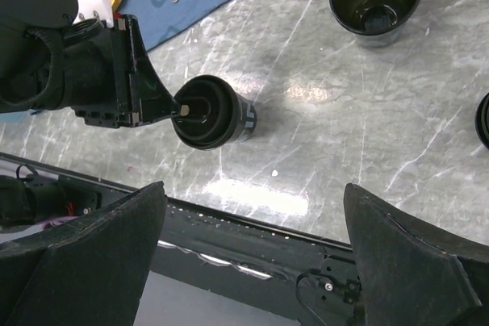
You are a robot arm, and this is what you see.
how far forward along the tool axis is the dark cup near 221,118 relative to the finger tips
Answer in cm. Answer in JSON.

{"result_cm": 17.7}

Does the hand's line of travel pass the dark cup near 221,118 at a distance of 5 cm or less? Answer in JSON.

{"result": false}

